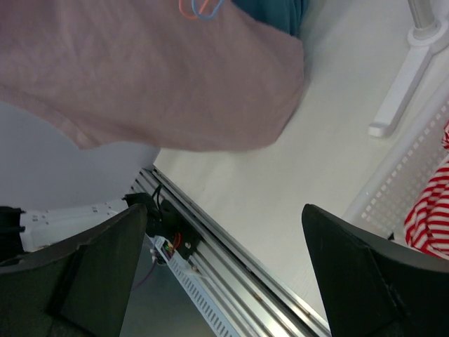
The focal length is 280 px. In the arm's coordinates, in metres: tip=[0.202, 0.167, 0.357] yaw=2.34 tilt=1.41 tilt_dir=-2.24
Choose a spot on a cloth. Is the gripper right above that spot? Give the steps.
Cloth: pixel (428, 220)
Going straight down, the gripper lands at: (383, 273)
Gap right in the image ≈ 0.077 m
Gap up in the image ≈ 0.034 m
Image right, in the arm's axes = (cos(yaw), sin(yaw)) = (cos(2.34), sin(2.34)) = (-0.696, 0.718)
Image up, in the arm's axes = (-sin(yaw), cos(yaw)) = (-0.718, -0.696)
Move = gap right × image right + gap up × image up = 0.077 × (-0.696, 0.718) + 0.034 × (-0.718, -0.696) = (-0.078, 0.032) m
Target = tip + move = (0.202, 0.167) + (-0.078, 0.032) = (0.124, 0.199) m
Length of the move = √((-0.078)² + 0.032²) = 0.084 m
Lined up (within 0.02 m)? 0.084 ≥ 0.02, so no
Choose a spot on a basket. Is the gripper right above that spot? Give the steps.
Basket: pixel (379, 210)
Going straight down, the gripper lands at: (383, 273)
Gap right in the image ≈ 0.029 m
Gap up in the image ≈ 0.068 m
Image right, in the arm's axes = (cos(yaw), sin(yaw)) = (cos(2.34), sin(2.34)) = (-0.696, 0.718)
Image up, in the arm's axes = (-sin(yaw), cos(yaw)) = (-0.718, -0.696)
Move = gap right × image right + gap up × image up = 0.029 × (-0.696, 0.718) + 0.068 × (-0.718, -0.696) = (-0.069, -0.027) m
Target = tip + move = (0.202, 0.167) + (-0.069, -0.027) = (0.133, 0.140) m
Length of the move = √((-0.069)² + (-0.027)²) = 0.074 m
Lined up (within 0.02 m)? 0.074 ≥ 0.02, so no
